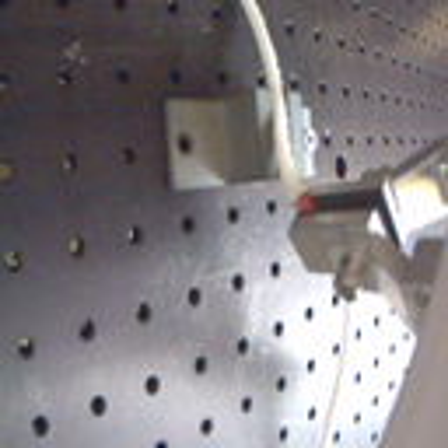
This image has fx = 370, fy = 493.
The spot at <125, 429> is 0 mm above the table.
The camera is 138 mm above the table.
